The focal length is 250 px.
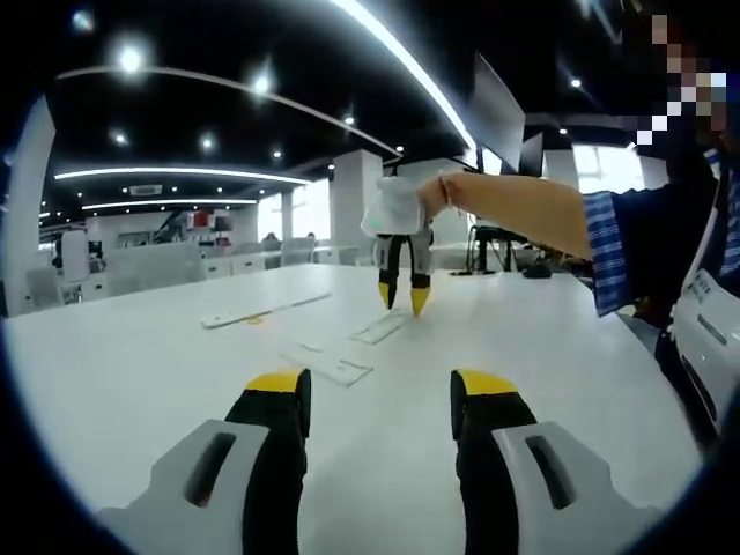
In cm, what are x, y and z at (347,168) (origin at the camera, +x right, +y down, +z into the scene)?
(-58.2, -198.5, 430.9)

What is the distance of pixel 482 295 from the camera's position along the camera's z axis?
0.475 meters

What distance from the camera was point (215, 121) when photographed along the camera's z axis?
2470 mm

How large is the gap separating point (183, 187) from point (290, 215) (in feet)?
9.816

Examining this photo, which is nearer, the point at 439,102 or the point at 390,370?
the point at 390,370

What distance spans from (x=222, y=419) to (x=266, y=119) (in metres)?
3.972

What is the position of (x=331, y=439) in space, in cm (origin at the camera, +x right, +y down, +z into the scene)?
(-3.2, 11.3, 13.7)

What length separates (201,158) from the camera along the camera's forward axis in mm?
3351

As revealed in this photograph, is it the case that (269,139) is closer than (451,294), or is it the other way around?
(451,294)

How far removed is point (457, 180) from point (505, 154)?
927 millimetres

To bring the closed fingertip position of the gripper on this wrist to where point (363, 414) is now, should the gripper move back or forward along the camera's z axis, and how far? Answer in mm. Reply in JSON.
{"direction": "forward", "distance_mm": 41}

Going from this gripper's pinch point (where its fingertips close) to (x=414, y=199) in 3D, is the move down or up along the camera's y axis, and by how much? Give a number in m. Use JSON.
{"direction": "up", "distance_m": 0.143}

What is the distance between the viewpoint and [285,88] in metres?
2.232

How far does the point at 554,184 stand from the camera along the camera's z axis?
0.246 m

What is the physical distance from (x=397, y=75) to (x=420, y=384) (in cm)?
327.1

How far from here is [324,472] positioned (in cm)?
10.8

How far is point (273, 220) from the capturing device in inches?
231.48

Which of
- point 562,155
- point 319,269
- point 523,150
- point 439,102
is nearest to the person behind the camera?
point 319,269

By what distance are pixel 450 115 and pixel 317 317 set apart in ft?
11.100

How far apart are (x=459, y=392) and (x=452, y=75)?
3.213 metres

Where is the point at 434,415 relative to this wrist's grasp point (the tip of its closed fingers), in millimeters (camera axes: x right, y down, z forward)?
(44, 56, 35)

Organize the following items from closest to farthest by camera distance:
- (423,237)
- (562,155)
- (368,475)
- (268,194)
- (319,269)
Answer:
(368,475) < (423,237) < (319,269) < (562,155) < (268,194)

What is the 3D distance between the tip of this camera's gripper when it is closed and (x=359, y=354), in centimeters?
14.7

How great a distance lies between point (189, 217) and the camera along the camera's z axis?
4751 millimetres

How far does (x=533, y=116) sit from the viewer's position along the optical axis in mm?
2717

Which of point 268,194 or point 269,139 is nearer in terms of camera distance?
point 269,139

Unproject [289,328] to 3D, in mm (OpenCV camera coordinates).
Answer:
(-132, 82, 343)
